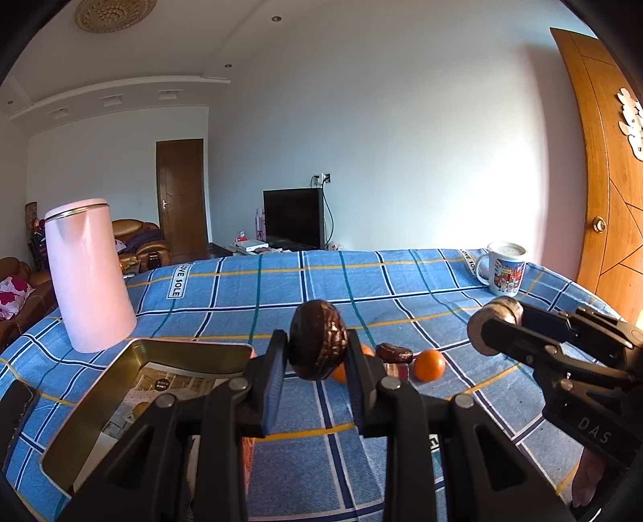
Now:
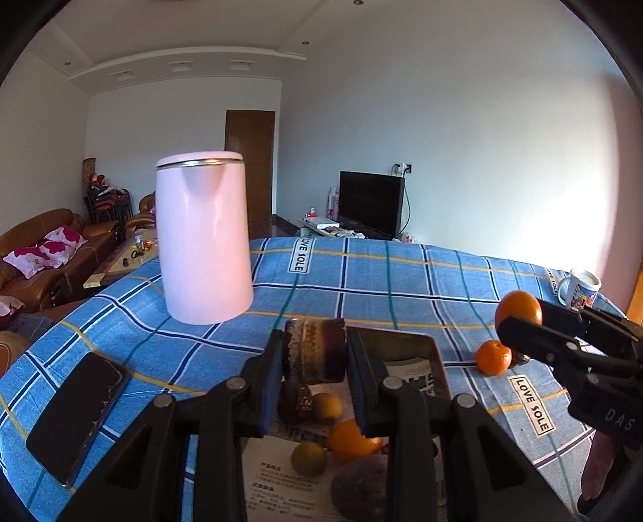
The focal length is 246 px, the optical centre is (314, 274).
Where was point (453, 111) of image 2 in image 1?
[366, 113]
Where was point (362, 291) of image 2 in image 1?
[230, 308]
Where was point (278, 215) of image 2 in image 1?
[215, 243]
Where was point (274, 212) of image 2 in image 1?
[211, 240]
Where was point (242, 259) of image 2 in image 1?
[114, 292]
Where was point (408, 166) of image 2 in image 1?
[327, 175]
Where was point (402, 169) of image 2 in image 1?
[321, 180]
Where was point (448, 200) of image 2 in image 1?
[368, 203]
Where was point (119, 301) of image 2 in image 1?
[35, 338]
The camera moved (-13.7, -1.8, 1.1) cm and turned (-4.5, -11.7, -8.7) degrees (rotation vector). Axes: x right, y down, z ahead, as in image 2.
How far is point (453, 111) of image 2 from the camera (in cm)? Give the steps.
Same point in image 1: (366, 113)
Lens distortion: too large to triangulate
Estimated depth ≈ 110.5 cm
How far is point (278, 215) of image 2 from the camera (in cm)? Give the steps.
Same point in image 1: (215, 243)
Lens distortion: too large to triangulate
Estimated depth ≈ 434.3 cm
